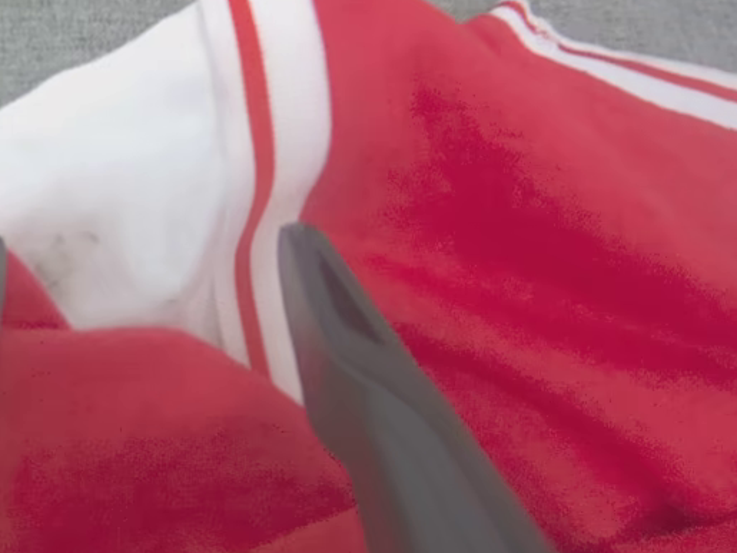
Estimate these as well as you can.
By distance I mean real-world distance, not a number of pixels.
The spot at pixel (553, 327) and the spot at pixel (673, 98) are 74 mm apart.
The 3D distance between the spot at pixel (576, 383) and the spot at pixel (578, 88) comes to 67 mm.
From the camera's viewpoint, the closer of the spot at pixel (578, 88) and the spot at pixel (428, 404) is the spot at pixel (428, 404).
Given the spot at pixel (576, 383) and the spot at pixel (407, 446), the farther one from the lens is the spot at pixel (576, 383).
